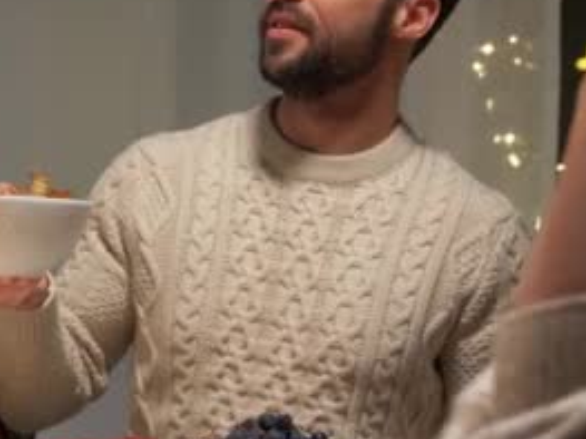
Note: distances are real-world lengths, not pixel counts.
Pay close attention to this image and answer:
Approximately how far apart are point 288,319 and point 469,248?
1.02ft

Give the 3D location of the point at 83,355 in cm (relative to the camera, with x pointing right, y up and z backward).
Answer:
(-33, -22, -249)

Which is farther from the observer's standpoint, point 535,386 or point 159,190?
point 159,190

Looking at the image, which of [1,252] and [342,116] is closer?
[1,252]

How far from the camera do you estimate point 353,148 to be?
265 cm

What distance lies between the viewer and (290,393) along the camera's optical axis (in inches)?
95.9

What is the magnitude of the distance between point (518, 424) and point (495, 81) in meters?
2.23

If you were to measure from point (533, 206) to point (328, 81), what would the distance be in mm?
852

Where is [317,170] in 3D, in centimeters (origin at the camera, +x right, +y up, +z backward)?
(4, 8, -260)

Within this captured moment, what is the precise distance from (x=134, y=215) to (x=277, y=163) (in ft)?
0.83

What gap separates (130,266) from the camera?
2.57 metres

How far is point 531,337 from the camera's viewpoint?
1.14 metres

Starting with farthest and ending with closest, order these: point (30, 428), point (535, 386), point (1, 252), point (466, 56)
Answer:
point (466, 56)
point (30, 428)
point (1, 252)
point (535, 386)

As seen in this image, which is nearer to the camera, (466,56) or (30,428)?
(30,428)

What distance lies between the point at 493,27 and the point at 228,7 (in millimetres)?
608

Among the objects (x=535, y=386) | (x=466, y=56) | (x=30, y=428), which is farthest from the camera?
(x=466, y=56)

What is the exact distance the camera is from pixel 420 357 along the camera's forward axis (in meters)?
2.47

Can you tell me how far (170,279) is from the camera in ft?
8.31

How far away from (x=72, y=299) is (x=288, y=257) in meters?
0.35

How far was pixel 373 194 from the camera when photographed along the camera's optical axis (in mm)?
2577

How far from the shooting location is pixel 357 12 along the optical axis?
2633 mm

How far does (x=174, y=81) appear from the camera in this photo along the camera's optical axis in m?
3.55

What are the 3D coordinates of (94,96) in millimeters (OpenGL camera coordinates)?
(-451, 279, -3573)
